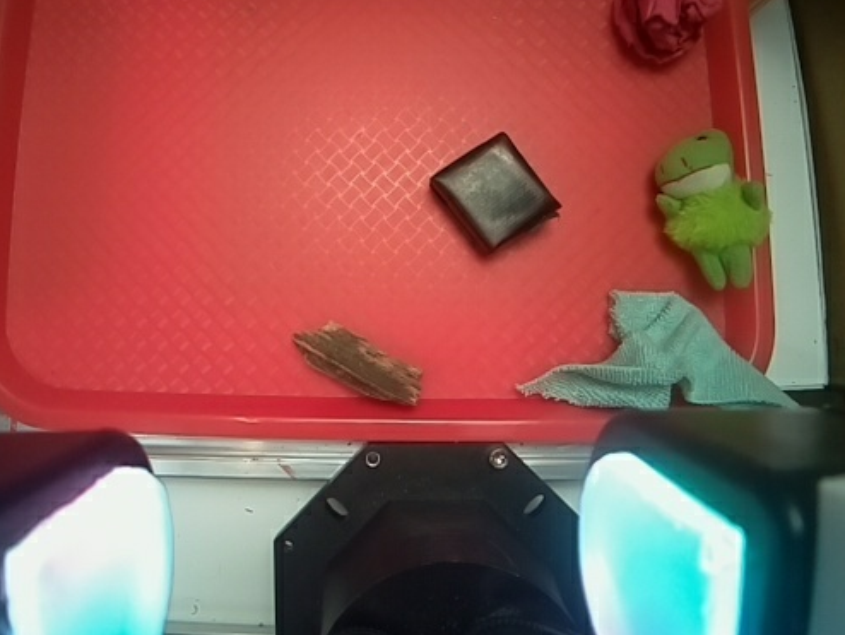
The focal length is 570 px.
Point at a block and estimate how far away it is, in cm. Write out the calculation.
Position in the image: (495, 192)
Edges: (464, 154), (522, 232)
Span in pixels = √((522 − 464)² + (232 − 154)²) = 97 px
Actual span ≈ 4.8 cm
Distance from the camera = focal length × actual span ÷ span in pixels = 570 × 4.8 ÷ 97 = 28.2 cm
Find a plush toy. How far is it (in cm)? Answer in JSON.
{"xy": [709, 204], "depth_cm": 27.1}
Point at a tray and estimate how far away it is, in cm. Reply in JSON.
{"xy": [177, 101], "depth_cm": 31.4}
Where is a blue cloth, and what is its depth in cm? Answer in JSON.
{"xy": [654, 367], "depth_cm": 27.6}
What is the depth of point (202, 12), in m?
0.319
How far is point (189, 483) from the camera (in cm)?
29.6
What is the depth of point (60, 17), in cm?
32.1
